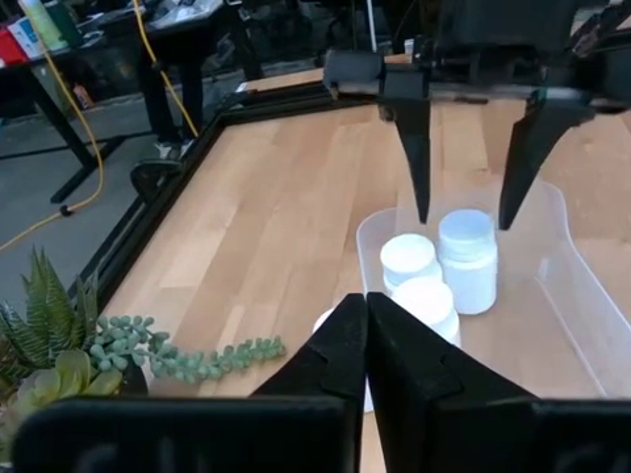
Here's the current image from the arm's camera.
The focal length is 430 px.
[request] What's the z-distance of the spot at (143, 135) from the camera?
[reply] 2929 millimetres from the camera.
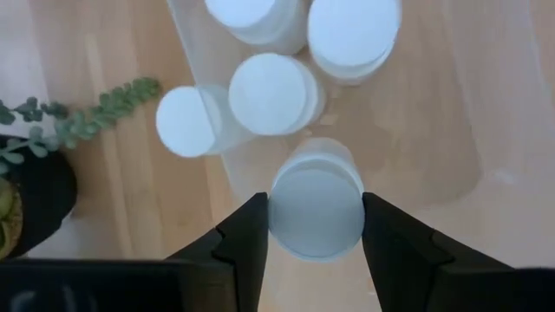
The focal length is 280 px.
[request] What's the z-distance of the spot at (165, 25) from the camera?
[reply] 206 millimetres from the camera.
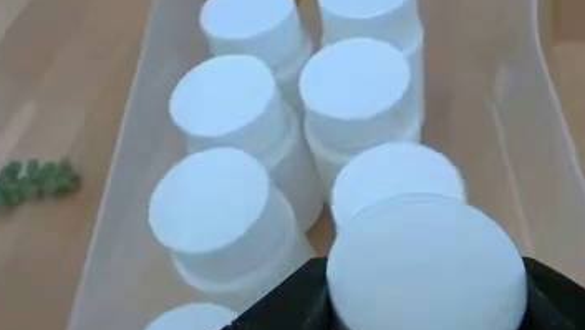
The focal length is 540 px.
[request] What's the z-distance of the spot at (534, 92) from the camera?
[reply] 245 millimetres from the camera.
